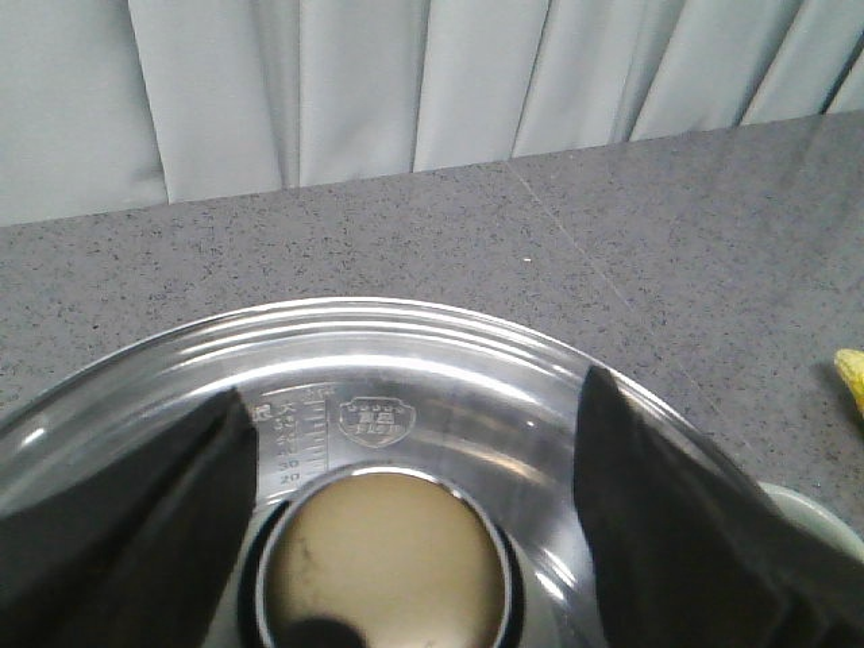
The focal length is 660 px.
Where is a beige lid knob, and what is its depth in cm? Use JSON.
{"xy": [385, 559], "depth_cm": 10.8}
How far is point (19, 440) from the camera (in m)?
0.18
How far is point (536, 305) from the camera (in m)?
0.44
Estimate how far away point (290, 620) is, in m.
0.10
